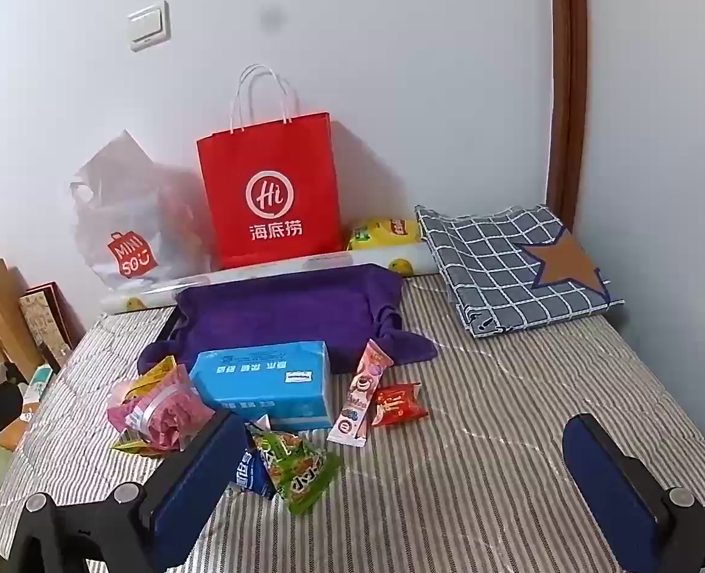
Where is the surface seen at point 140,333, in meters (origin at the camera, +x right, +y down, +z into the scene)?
(-0.370, 0.074, 0.571)

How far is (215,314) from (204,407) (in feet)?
0.932

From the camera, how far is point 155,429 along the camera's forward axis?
289 millimetres

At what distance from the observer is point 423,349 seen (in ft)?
1.455

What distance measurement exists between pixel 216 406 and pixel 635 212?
656mm

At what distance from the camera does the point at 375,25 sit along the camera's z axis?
551mm

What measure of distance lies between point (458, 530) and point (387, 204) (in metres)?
0.609

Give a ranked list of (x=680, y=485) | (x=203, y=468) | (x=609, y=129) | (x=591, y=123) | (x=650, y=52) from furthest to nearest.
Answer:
(x=591, y=123) > (x=609, y=129) > (x=650, y=52) > (x=680, y=485) > (x=203, y=468)

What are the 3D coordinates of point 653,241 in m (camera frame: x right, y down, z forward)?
(0.458, -0.078, 0.438)

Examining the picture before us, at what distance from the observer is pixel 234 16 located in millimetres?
526

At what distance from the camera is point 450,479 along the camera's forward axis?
294 mm

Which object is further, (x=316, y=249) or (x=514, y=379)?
(x=316, y=249)

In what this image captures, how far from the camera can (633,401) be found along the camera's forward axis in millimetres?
320

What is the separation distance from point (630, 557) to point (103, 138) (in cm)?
90.3

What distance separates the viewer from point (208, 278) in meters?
0.616

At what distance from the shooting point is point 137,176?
1.808 ft

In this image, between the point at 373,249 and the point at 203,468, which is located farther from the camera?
the point at 373,249

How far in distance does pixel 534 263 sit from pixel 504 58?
403 mm

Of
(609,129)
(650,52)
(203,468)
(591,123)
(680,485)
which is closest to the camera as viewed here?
(203,468)

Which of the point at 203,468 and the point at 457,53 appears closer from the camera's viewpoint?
the point at 203,468

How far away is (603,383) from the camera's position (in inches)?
13.93

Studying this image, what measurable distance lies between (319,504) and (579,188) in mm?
730

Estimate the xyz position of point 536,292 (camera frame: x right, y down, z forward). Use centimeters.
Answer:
(26.5, 0.7, 49.5)
